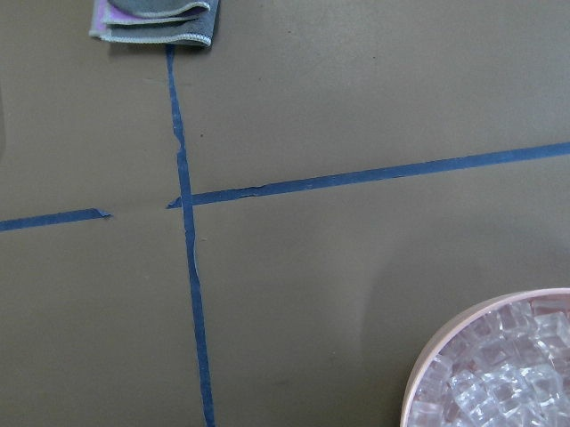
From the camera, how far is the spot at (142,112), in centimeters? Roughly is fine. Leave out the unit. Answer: 39
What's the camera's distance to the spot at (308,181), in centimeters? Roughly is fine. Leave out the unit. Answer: 37
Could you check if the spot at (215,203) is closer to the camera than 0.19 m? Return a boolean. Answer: false
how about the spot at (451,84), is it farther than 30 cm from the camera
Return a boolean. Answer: true
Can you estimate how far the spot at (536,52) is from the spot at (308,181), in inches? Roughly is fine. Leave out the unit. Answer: 9
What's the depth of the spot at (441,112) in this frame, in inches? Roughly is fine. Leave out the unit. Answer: 14
